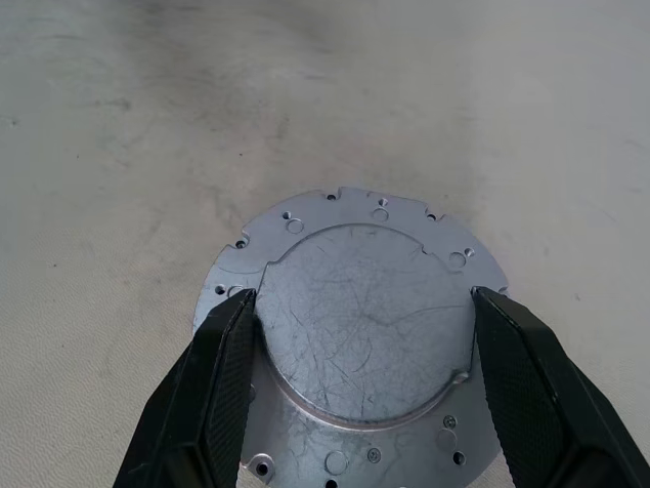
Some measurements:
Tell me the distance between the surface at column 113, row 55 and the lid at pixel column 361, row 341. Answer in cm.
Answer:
Roughly 19.9 cm.
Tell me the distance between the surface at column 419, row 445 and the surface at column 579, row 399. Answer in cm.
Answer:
Roughly 3.6 cm.
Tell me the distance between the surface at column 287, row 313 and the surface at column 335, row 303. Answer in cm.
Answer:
Roughly 1.2 cm.
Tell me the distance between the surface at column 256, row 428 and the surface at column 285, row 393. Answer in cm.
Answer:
Roughly 1.0 cm.
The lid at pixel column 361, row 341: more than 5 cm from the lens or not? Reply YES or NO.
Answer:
YES.
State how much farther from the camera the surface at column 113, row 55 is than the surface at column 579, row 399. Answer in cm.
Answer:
Roughly 13.7 cm.
